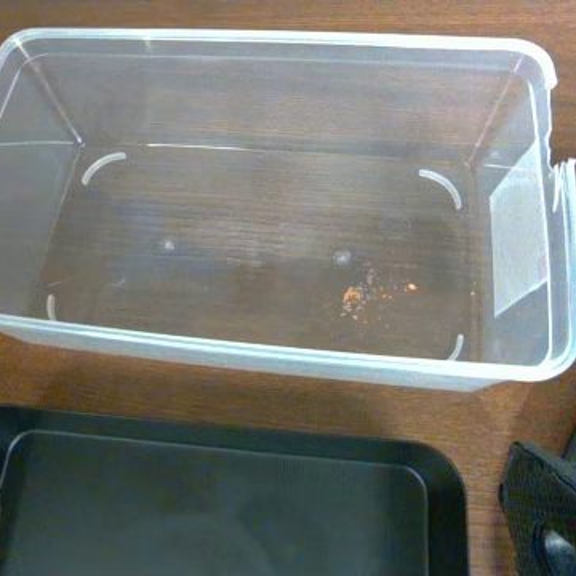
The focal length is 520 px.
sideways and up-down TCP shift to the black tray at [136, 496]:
Left: 2.7 inches / down: 6.6 inches.
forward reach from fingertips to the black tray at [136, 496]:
5.7 inches.
